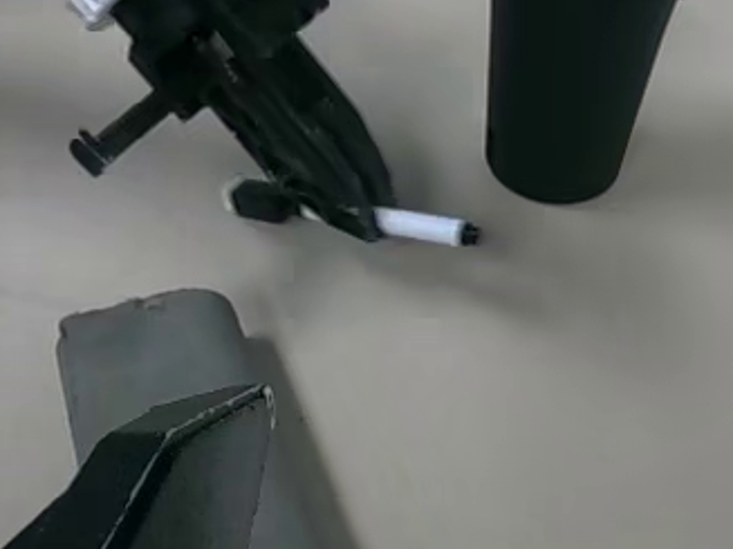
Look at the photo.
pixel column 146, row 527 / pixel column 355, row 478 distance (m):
0.192
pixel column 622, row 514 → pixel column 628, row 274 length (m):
0.101
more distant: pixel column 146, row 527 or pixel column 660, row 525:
pixel column 660, row 525
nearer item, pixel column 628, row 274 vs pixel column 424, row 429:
pixel column 424, row 429
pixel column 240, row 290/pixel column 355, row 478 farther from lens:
pixel column 240, row 290
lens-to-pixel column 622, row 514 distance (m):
0.248
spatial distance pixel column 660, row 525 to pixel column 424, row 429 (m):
0.075
